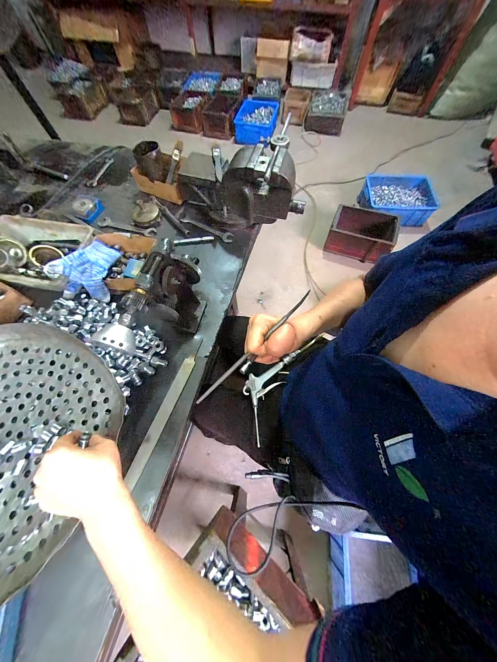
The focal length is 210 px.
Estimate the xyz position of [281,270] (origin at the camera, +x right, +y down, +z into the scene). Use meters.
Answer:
(0.205, -0.372, 1.288)

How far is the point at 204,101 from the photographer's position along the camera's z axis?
6.134ft

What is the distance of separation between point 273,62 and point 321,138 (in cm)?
75.4

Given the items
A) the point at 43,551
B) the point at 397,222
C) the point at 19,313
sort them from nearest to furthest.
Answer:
the point at 43,551 → the point at 19,313 → the point at 397,222

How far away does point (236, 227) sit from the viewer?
0.597 meters

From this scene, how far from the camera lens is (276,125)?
81.19 inches

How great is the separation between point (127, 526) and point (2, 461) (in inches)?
11.22

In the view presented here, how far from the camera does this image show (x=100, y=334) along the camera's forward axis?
266mm

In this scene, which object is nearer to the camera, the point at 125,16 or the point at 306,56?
the point at 125,16

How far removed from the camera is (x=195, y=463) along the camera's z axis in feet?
2.832

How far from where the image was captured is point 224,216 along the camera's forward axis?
0.582 m

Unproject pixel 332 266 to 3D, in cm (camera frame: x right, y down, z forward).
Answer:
(49.8, -38.5, 124.1)

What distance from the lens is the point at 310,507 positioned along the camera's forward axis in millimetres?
404

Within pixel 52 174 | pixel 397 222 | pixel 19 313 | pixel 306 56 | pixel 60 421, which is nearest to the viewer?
pixel 60 421

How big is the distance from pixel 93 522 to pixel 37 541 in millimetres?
163

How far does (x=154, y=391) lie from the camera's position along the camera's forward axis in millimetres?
418

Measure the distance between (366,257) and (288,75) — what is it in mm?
1771

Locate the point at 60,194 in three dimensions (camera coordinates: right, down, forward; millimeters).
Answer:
(-574, -418, 640)

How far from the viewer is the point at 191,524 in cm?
77.5

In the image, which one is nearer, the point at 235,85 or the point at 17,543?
the point at 17,543

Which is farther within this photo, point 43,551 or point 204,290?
point 204,290

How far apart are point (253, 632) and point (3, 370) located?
1.693 ft

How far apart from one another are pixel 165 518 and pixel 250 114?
278.3 cm
